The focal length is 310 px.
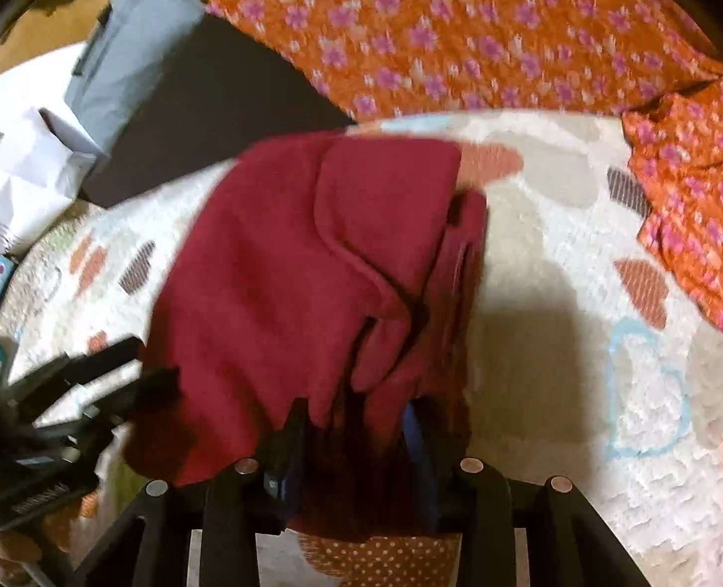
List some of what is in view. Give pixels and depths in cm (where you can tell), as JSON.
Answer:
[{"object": "grey pillow", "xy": [122, 73]}, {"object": "red garment", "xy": [301, 276], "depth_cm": 15.6}]

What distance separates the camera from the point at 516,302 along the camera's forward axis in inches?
7.00

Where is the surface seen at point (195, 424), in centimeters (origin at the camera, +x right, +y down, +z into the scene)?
(-8.2, 6.2, 12.4)

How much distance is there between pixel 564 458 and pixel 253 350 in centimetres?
17.5

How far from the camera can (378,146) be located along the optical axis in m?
0.189

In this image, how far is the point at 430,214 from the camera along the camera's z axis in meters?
0.155

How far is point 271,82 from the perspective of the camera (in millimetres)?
334

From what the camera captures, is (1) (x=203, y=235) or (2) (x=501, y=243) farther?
(2) (x=501, y=243)

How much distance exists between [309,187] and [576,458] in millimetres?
227

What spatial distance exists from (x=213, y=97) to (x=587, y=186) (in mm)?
484

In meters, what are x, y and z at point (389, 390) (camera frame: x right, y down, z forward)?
(0.012, 0.039, 0.119)

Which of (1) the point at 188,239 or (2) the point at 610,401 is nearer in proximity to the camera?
(2) the point at 610,401

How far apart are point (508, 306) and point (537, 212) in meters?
0.095

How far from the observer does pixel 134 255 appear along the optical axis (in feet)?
1.077

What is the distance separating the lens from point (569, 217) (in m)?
0.203

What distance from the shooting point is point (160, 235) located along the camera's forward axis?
0.329 metres

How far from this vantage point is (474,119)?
1.015 ft

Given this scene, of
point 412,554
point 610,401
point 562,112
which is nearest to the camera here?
point 412,554
